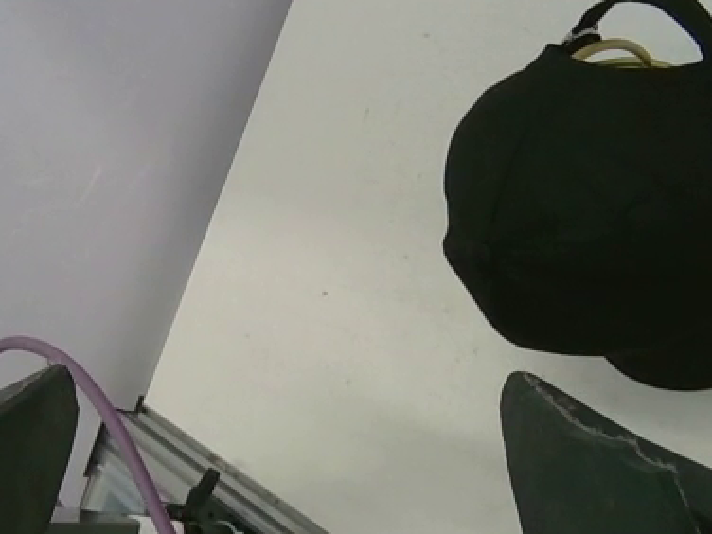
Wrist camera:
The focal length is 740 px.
To center on the black strap, the arm must translate right.
The black hat is positioned to the gripper's right.
For the fingertips to be even with the black strap, the arm must advance 242 mm.
The black hat appears at a camera distance of 335 mm.
